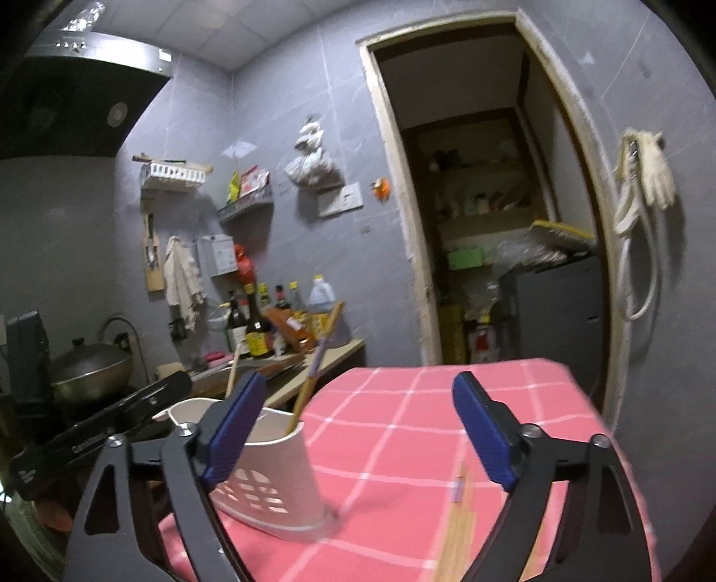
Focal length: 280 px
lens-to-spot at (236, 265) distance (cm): 105.6
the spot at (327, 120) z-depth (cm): 90.2
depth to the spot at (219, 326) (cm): 99.6
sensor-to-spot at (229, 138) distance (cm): 111.4
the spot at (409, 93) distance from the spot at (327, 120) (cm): 102.3
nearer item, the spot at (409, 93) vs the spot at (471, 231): spot at (409, 93)
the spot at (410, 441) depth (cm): 33.0
